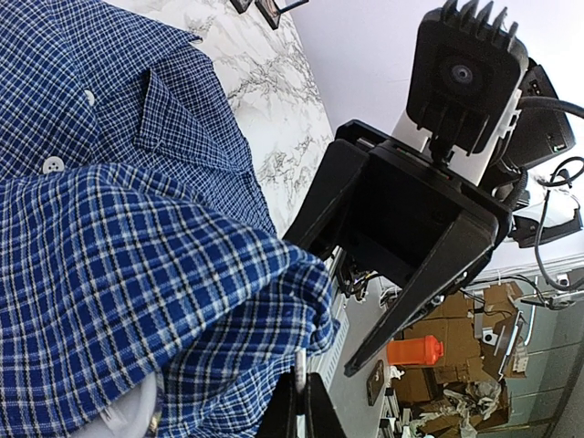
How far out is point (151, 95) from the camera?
0.686 ft

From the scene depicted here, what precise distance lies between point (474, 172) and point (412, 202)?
0.197 ft

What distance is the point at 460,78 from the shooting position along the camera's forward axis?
3.48 inches

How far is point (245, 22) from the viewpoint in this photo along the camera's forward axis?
406 mm

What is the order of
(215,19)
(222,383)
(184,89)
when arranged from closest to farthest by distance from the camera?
(222,383) < (184,89) < (215,19)

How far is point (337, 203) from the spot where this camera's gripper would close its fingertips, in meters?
0.073

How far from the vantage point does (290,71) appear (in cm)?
53.6

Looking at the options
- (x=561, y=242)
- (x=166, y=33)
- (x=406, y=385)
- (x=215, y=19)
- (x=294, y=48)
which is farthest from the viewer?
(x=406, y=385)

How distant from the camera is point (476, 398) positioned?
2.499 meters

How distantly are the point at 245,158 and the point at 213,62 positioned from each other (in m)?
0.123

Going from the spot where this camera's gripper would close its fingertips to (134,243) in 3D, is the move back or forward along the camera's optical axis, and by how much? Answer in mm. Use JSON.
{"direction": "back", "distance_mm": 20}

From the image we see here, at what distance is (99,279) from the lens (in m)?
0.066

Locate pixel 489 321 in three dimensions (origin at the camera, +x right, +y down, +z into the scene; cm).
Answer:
(59.6, 30.1, 80.1)

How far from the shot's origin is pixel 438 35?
0.264 feet

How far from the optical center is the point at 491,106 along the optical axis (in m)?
0.090

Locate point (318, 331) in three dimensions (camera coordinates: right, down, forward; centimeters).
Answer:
(0.6, 3.4, 9.5)

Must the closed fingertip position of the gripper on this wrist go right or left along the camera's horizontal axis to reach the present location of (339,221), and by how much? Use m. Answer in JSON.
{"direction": "right", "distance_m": 0.020}

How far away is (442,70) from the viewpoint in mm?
91

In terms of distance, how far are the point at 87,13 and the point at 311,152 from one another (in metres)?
0.443

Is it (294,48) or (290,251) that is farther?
(294,48)

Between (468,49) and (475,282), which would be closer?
(468,49)

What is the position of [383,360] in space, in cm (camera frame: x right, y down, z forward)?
(24.3, 38.5, 79.2)

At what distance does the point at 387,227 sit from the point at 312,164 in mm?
409

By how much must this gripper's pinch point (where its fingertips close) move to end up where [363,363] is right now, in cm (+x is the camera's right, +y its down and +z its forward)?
(2.3, -0.3, 0.8)

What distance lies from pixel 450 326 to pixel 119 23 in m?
2.723

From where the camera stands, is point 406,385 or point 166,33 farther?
point 406,385
